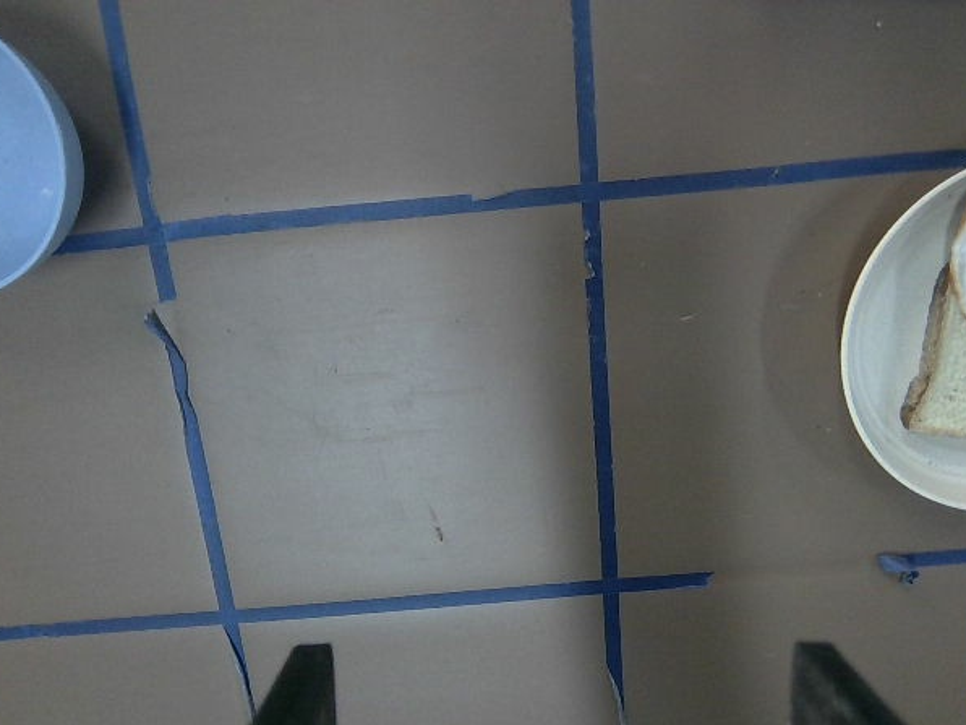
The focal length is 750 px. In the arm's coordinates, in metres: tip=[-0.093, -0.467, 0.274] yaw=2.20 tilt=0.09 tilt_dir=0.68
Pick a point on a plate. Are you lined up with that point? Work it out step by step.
Plate: pixel (877, 356)
Spot straight below the gripper: (520, 391)
Gap right in the picture: about 0.201 m
Gap up in the picture: about 0.018 m
Picture right, in the arm's axes = (cos(yaw), sin(yaw)) = (cos(2.20), sin(2.20)) = (-0.589, 0.808)
Picture up, in the arm's axes = (-sin(yaw), cos(yaw)) = (-0.808, -0.589)
Move = gap right * picture right + gap up * picture up = 0.201 * (-0.589, 0.808) + 0.018 * (-0.808, -0.589) = (-0.133, 0.152) m
Target = tip + move = (-0.093, -0.467) + (-0.133, 0.152) = (-0.226, -0.315) m
Length of the move = sqrt((-0.133)^2 + 0.152^2) = 0.202 m
Lined up (within 0.02 m)? 0.202 >= 0.02, so no
